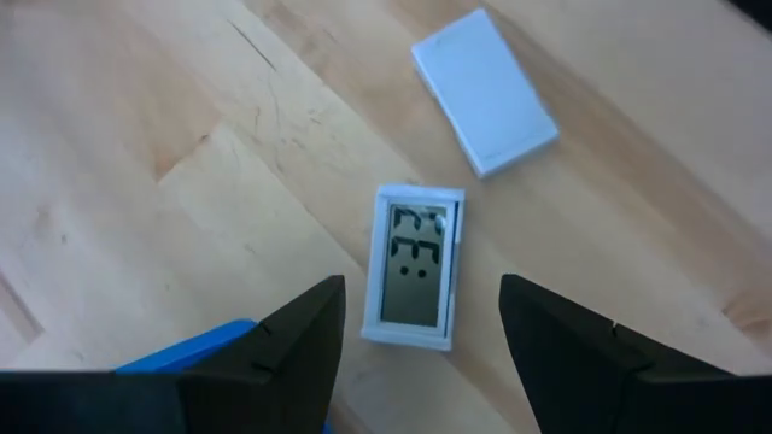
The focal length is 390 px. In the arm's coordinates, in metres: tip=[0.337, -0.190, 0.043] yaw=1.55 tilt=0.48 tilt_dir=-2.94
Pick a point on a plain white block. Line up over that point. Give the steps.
Plain white block: pixel (475, 78)
Where the gripper would land: (428, 283)
Gap right in the image ≈ 0.019 m
Gap up in the image ≈ 0.079 m
Image right, in the arm's axes = (cos(yaw), sin(yaw)) = (cos(1.55), sin(1.55)) = (0.021, 1.000)
Image up, in the arm's axes = (-sin(yaw), cos(yaw)) = (-1.000, 0.021)
Move = gap right · image right + gap up · image up = 0.019 · (0.021, 1.000) + 0.079 · (-1.000, 0.021) = (-0.079, 0.021) m
New position = tip + move = (0.337, -0.190) + (-0.079, 0.021) = (0.258, -0.169) m
Length of the move = √((-0.079)² + 0.021²) = 0.082 m
Lined up already (within 0.02 m)? 0.082 ≥ 0.02, so no
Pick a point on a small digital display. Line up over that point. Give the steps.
Small digital display: pixel (416, 222)
Where the gripper would land: (428, 283)
Gap right in the image ≈ -0.004 m
Gap up in the image ≈ 0.024 m
Image right, in the arm's axes = (cos(yaw), sin(yaw)) = (cos(1.55), sin(1.55)) = (0.021, 1.000)
Image up, in the arm's axes = (-sin(yaw), cos(yaw)) = (-1.000, 0.021)
Move = gap right · image right + gap up · image up = -0.004 · (0.021, 1.000) + 0.024 · (-1.000, 0.021) = (-0.024, -0.003) m
New position = tip + move = (0.337, -0.190) + (-0.024, -0.003) = (0.313, -0.193) m
Length of the move = √((-0.024)² + (-0.003)²) = 0.024 m
Lined up already (within 0.02 m)? 0.024 ≥ 0.02, so no
